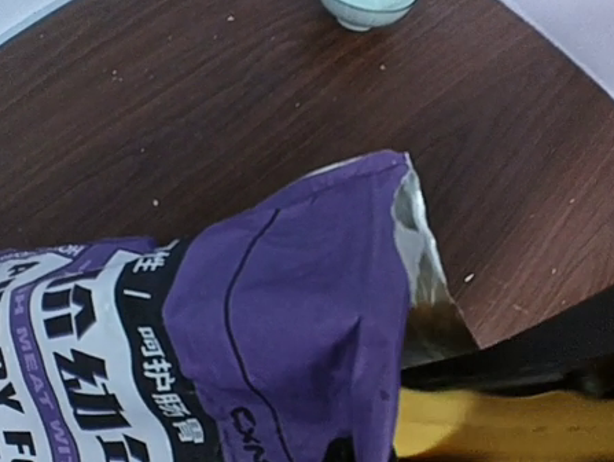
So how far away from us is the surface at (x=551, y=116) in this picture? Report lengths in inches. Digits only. 18.5
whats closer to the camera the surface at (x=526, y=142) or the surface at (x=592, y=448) surface at (x=592, y=448)
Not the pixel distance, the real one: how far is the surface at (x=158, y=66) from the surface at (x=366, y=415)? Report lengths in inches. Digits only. 16.8
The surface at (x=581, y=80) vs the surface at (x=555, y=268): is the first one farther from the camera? Yes.
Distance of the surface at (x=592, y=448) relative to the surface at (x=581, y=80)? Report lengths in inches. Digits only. 22.3
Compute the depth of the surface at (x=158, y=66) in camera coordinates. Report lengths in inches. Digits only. 16.7
